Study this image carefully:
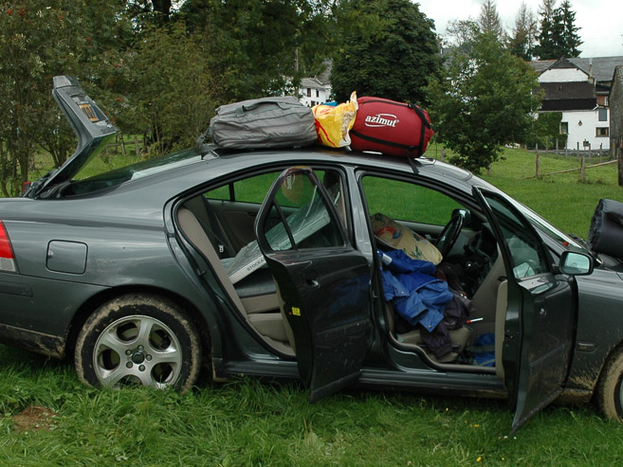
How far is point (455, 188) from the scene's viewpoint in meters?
4.63

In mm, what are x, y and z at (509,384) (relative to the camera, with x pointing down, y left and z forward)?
(801, -1054, 4202)

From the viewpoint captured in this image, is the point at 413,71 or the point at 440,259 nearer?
the point at 440,259

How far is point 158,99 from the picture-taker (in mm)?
16291

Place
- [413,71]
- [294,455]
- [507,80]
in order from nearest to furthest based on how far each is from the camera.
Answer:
[294,455] < [507,80] < [413,71]

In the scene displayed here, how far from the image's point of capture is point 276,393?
4543mm

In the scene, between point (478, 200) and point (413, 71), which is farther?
point (413, 71)

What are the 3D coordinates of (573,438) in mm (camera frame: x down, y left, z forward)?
(1123, -1435, 4312)

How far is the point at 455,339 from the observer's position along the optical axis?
4857 mm

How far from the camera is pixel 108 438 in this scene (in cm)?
401

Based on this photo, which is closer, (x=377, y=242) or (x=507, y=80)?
(x=377, y=242)

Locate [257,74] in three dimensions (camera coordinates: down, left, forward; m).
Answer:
(-5.05, 1.69, 25.63)

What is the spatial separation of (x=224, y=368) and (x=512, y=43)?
29.6 metres

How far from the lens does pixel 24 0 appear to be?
9.08 metres

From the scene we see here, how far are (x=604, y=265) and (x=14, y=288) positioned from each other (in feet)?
11.2

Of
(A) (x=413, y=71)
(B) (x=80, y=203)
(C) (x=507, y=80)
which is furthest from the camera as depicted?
(A) (x=413, y=71)

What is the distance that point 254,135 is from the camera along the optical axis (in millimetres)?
4797

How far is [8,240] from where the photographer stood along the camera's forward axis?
4.55 metres

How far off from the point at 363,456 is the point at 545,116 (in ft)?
128

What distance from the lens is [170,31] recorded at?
831 inches

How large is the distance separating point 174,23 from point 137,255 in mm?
17431

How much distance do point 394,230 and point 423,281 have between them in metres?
0.46

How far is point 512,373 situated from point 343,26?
23162 mm
